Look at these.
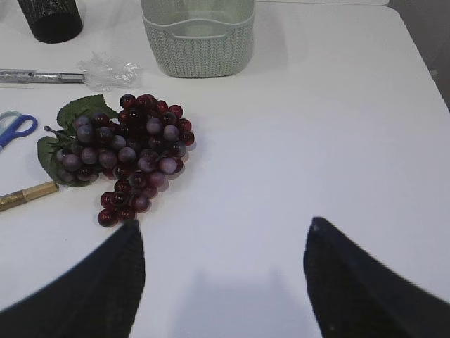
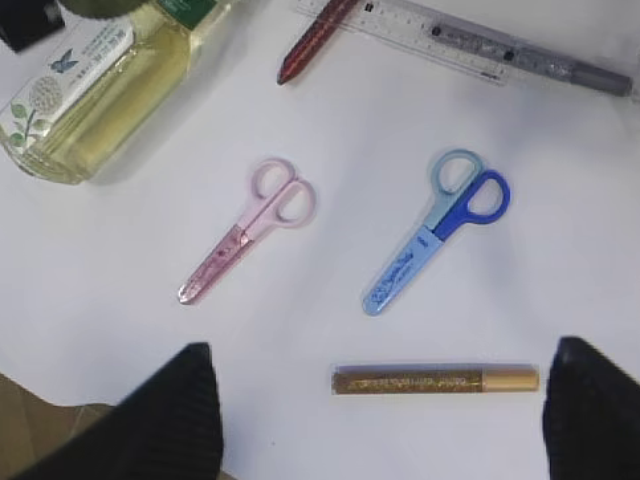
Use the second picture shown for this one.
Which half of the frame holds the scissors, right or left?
right
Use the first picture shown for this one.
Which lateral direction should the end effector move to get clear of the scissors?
right
